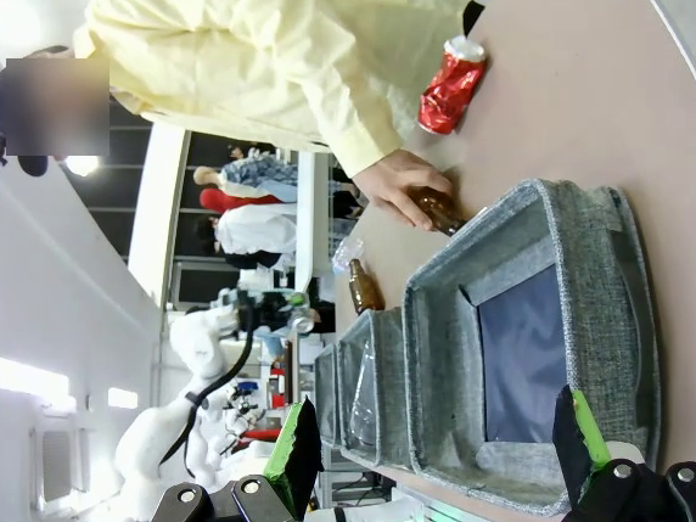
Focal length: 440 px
> Please report the distance between the lens and the spot at <156, 93>. Say it as you would aloud.
Seven hundred sixteen millimetres.
> Please report the distance between the lens and the spot at <584, 481>. Say it as you would aloud.
Eighty-eight millimetres.
> Please report the distance between the lens and the spot at <343, 443>. Say it as you would aloud.
Seven hundred sixty-six millimetres.
> Please report the distance between the lens and the spot at <618, 439>. Say it as you would aloud.
Two hundred sixteen millimetres.
> Please report the distance between the lens and the spot at <323, 202>. Say it as you would aloud.
Two thousand two hundred sixty-six millimetres.
> Please report the distance between the lens and the spot at <567, 93>. Say it as you would aloud.
Three hundred forty-one millimetres.
> distance from camera to the spot at <217, 270>? Say it as you would aloud.
Five thousand seven hundred forty-eight millimetres.
